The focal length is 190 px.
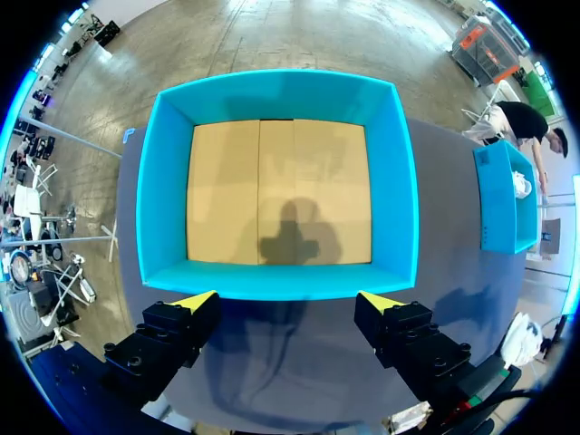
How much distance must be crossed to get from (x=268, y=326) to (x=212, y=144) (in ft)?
1.25

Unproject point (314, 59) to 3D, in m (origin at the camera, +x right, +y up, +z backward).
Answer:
(0.210, 1.296, -1.107)

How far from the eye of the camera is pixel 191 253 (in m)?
0.34

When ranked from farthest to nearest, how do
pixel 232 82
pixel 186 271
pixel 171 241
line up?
pixel 171 241 > pixel 186 271 > pixel 232 82

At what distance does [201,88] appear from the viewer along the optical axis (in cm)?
22.2

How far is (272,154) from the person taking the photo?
1.110 ft

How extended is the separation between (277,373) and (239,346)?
116mm

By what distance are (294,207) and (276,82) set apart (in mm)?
215

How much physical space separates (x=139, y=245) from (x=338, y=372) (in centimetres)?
48.5

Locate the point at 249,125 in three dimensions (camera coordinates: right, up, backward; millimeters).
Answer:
(-76, 189, -337)

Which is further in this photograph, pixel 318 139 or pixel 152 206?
pixel 318 139

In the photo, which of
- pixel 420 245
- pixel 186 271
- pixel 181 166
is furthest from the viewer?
pixel 420 245

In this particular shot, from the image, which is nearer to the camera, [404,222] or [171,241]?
[404,222]

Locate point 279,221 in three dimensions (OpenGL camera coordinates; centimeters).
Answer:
(-1.6, 0.1, -33.9)

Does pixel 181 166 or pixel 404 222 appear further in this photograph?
pixel 181 166

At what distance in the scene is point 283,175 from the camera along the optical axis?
1.112 ft

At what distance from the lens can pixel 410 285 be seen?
0.20m

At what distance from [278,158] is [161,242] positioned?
0.25 meters

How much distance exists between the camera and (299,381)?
34.3cm

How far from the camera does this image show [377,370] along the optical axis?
34.4 cm

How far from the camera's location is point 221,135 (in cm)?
33.7

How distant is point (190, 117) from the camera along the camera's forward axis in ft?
0.99

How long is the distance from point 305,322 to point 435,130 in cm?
56.1
